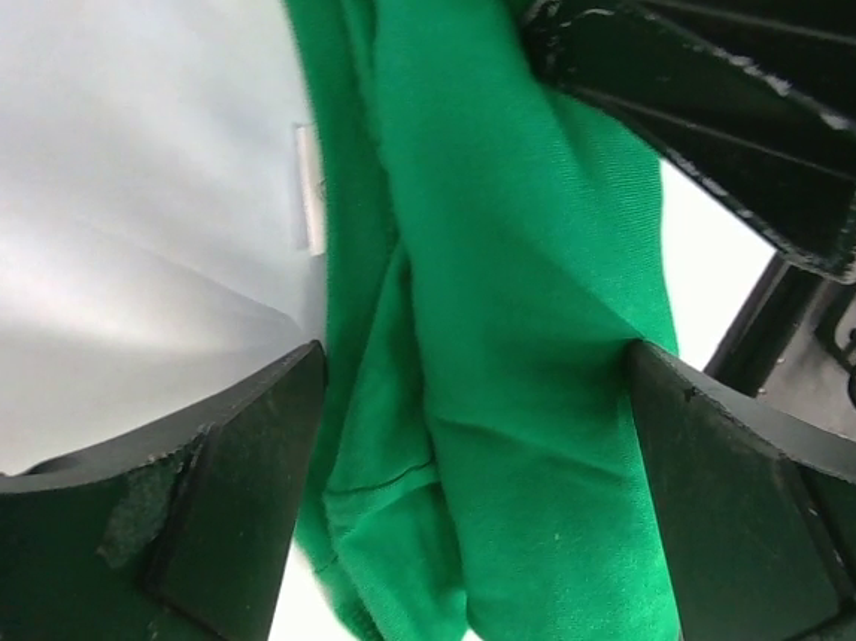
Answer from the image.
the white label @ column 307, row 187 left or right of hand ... left
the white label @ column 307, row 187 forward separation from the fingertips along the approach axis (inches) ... 1.1
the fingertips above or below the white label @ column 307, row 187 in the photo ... below
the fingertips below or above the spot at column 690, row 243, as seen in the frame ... below
